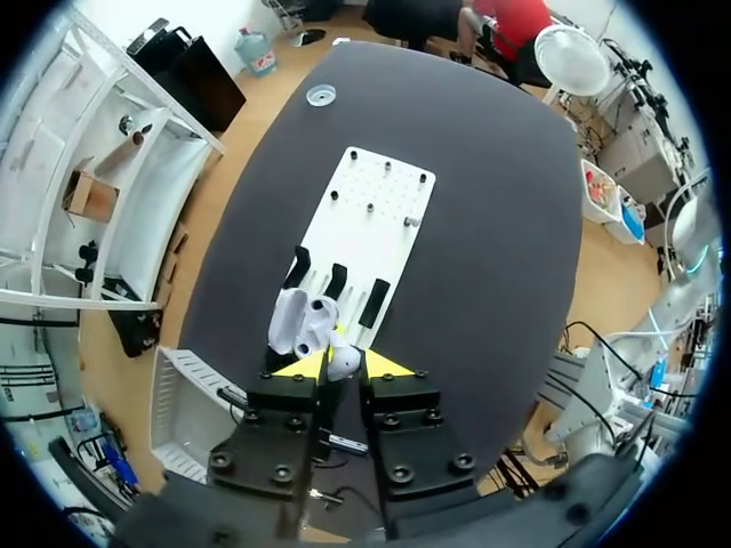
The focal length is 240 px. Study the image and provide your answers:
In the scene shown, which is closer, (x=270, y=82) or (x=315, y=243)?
(x=315, y=243)

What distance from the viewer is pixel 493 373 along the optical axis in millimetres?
311

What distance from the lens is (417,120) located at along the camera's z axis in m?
0.384

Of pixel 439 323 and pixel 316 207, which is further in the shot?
pixel 316 207

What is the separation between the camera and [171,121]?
1026 mm

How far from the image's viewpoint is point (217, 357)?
37.5 cm

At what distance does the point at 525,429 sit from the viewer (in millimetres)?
282

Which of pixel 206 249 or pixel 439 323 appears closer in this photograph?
pixel 439 323

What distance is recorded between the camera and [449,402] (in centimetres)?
31.5

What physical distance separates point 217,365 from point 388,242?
377 millimetres

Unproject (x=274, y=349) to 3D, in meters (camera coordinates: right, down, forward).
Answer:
(-0.055, 0.059, 0.159)

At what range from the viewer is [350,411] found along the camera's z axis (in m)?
0.334

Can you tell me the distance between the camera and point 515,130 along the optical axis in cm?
35.8

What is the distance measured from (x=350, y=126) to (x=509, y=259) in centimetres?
36.8

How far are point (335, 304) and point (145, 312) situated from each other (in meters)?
1.659

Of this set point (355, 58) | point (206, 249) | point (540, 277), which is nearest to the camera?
point (540, 277)

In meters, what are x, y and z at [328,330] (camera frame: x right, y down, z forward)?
(-0.016, 0.045, 0.166)

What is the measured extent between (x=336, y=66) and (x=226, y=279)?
535 millimetres

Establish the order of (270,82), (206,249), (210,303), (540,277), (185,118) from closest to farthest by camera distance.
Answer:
1. (540,277)
2. (210,303)
3. (185,118)
4. (206,249)
5. (270,82)

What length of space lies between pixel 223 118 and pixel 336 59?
1316mm

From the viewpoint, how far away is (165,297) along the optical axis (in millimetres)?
1229

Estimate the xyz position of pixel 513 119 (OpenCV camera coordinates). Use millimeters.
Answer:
(350, -320, 362)

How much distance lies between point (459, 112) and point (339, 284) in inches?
16.14
